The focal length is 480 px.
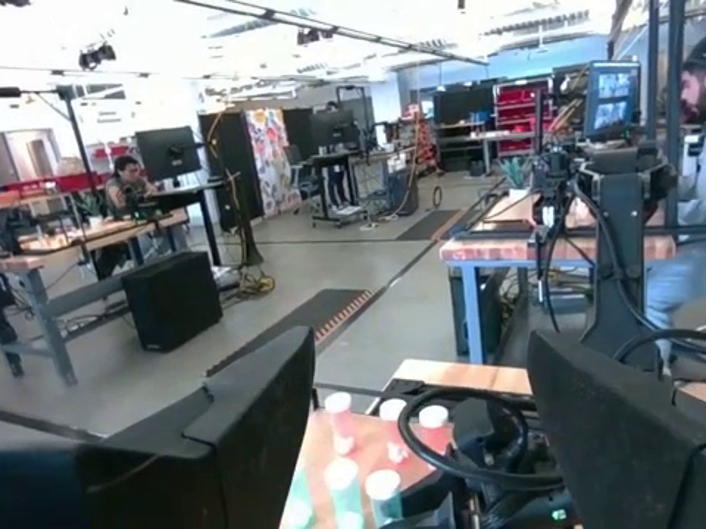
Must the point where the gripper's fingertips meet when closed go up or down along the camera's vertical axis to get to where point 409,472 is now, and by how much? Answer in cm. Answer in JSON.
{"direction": "down", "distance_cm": 18.4}

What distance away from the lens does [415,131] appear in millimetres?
5902

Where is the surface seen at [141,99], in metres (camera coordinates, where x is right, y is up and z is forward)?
(-2.419, 1.905, 5.656)

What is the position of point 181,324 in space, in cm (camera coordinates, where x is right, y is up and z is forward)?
(-121.5, -42.7, 348.5)

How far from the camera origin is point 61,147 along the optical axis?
4.97 metres

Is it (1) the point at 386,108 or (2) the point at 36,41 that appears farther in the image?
(1) the point at 386,108

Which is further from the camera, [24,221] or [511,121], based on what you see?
[511,121]

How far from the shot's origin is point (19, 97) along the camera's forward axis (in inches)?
181.54

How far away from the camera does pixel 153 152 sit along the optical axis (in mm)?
3928

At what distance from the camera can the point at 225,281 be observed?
4.47 metres

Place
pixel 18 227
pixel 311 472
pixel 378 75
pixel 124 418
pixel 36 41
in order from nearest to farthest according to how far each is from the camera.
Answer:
1. pixel 311 472
2. pixel 124 418
3. pixel 18 227
4. pixel 36 41
5. pixel 378 75

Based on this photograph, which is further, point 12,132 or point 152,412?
point 12,132

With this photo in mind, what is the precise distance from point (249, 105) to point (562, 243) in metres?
5.21

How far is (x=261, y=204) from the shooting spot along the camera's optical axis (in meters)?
6.08

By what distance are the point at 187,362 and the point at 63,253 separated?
104.3 cm

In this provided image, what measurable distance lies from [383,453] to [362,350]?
2.47m

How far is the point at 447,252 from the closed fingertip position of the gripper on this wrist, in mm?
1732

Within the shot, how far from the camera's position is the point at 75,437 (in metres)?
2.56

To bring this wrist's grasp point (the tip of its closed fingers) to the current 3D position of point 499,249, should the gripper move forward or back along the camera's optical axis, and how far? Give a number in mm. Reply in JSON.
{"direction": "forward", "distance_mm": 1606}

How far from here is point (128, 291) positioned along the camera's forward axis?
335.1 cm

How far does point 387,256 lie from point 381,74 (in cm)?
262.5

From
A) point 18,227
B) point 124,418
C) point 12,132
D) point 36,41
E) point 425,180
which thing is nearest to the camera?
point 124,418

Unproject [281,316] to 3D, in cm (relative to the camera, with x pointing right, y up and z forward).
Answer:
(-53.2, -39.7, 365.7)

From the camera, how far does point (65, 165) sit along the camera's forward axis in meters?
4.72

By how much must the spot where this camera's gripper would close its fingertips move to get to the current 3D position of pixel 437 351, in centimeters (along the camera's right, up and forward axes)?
(47.9, -49.1, 264.0)

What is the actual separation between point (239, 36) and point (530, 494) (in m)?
6.48

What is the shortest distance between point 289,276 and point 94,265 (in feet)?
5.27
